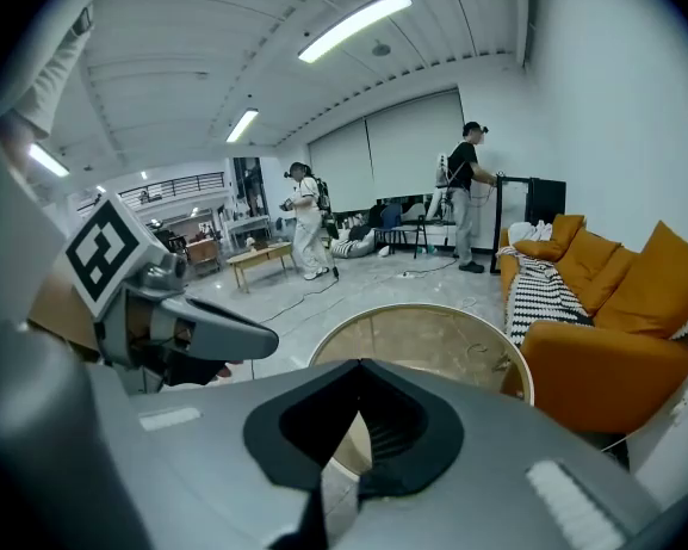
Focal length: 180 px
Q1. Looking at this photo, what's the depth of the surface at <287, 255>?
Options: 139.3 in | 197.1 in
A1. 139.3 in

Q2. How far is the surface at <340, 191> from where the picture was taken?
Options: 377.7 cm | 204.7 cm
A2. 377.7 cm

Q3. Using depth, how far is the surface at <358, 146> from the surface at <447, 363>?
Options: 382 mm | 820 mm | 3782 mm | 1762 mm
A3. 3782 mm

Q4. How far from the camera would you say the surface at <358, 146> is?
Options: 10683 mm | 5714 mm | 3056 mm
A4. 3056 mm

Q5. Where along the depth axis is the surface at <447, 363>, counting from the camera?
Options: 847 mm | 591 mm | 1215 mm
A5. 591 mm

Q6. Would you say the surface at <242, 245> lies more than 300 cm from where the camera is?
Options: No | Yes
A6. Yes

